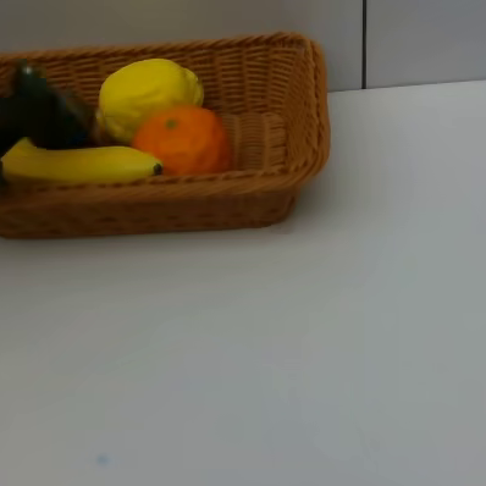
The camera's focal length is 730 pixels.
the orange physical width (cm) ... 7.4
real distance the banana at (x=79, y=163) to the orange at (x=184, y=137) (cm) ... 7.8
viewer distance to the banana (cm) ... 53.4
